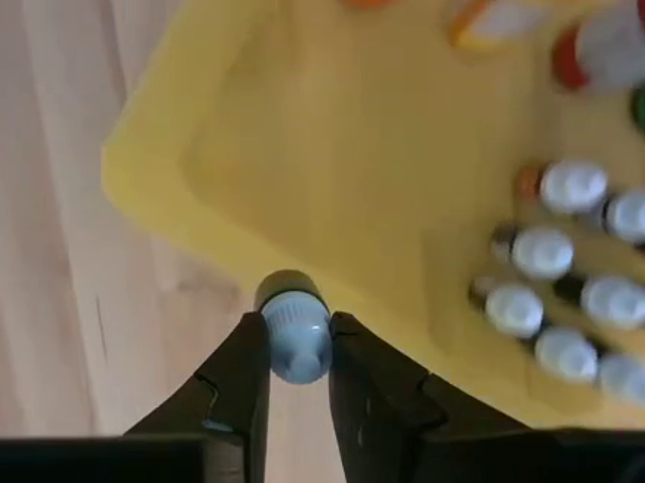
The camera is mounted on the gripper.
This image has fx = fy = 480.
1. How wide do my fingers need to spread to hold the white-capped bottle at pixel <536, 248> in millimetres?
20 millimetres
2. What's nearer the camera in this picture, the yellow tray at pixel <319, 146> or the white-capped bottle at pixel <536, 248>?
the white-capped bottle
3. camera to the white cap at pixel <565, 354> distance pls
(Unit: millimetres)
185 millimetres
